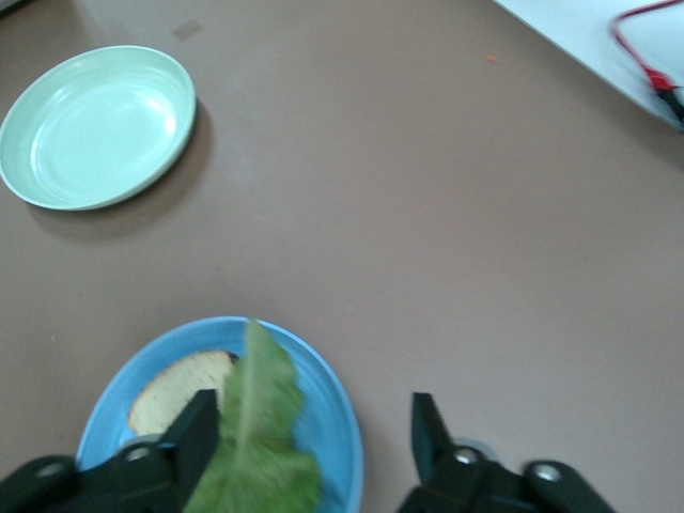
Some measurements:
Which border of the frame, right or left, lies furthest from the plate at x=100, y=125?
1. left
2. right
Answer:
2
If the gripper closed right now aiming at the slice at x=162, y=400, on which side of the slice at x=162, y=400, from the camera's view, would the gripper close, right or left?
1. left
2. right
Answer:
2
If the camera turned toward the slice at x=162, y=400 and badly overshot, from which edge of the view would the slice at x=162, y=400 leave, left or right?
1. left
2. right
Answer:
2
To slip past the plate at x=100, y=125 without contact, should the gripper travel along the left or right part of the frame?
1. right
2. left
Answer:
1
